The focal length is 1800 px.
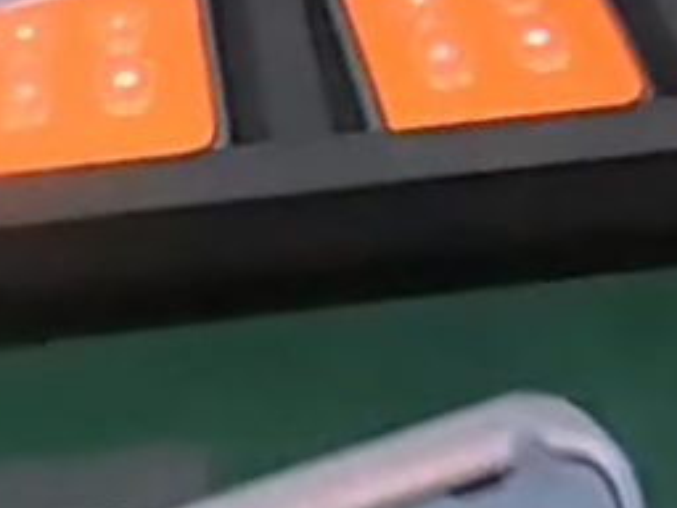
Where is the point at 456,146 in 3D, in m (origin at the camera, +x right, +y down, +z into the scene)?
(0.032, -0.029, 0.485)

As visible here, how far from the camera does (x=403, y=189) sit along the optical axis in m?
0.48

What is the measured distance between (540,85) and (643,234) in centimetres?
5.1

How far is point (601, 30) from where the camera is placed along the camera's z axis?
1.696 feet

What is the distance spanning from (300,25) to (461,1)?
0.05 m

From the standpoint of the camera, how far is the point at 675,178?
0.48 meters

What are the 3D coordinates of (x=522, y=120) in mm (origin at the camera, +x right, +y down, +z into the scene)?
(50, -37, 493)

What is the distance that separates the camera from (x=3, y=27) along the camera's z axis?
1.715ft

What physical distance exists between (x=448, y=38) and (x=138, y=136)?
0.09 m

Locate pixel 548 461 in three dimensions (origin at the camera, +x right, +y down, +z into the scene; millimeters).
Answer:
(22, 22, 194)

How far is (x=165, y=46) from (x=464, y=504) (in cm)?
34.0

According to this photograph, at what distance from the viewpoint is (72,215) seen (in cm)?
46.9

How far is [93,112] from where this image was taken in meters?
0.50

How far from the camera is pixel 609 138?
0.48 meters

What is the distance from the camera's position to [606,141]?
1.571 ft

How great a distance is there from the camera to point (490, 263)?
19.28 inches

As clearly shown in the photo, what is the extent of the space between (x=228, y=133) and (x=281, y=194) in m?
0.03
